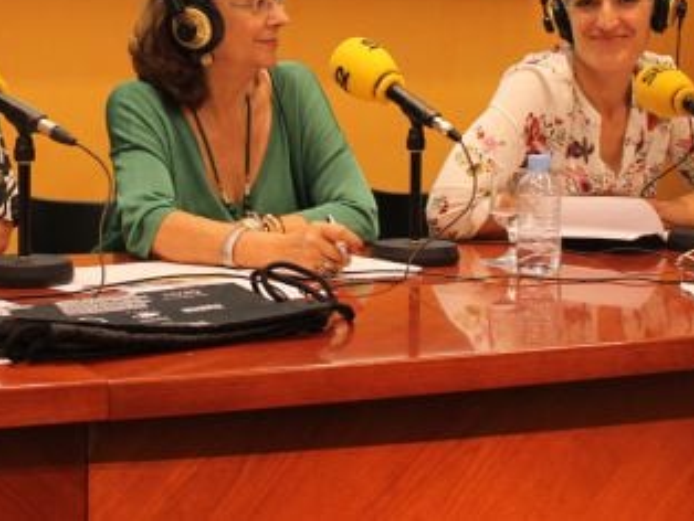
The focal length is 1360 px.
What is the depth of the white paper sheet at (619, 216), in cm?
234.2
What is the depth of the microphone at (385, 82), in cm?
214.1
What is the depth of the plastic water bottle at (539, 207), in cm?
217.2
